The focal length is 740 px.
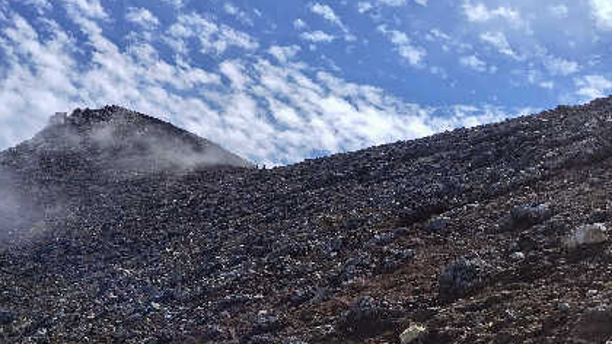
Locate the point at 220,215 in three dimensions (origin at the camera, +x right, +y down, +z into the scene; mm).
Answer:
(-2899, 1460, 24884)

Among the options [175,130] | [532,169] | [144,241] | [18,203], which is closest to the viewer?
[532,169]

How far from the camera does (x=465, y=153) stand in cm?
2202

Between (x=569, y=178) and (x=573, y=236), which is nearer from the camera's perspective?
(x=573, y=236)

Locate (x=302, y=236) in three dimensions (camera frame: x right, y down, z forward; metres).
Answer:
(-0.11, 1.59, 18.12)

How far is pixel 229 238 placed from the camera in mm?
20916

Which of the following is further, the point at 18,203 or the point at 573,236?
the point at 18,203

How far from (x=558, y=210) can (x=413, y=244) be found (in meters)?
2.76

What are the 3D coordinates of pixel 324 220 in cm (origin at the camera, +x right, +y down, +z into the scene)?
(44, 126, 1915)

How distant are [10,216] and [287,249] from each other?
69.9 ft

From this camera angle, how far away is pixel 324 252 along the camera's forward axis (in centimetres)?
1631

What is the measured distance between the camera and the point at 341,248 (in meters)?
16.3

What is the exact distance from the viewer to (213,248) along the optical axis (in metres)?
20.1

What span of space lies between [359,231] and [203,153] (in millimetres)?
29441

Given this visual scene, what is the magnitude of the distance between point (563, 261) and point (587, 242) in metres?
0.49

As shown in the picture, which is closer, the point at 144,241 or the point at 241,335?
the point at 241,335

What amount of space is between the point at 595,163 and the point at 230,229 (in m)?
10.2

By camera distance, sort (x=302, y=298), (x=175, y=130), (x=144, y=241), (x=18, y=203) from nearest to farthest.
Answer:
(x=302, y=298) → (x=144, y=241) → (x=18, y=203) → (x=175, y=130)

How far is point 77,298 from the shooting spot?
62.1 ft

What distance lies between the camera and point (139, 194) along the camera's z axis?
110 ft

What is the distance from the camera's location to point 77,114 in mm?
51261

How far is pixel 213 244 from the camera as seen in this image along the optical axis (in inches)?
816

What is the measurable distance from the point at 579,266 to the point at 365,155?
56.9 feet
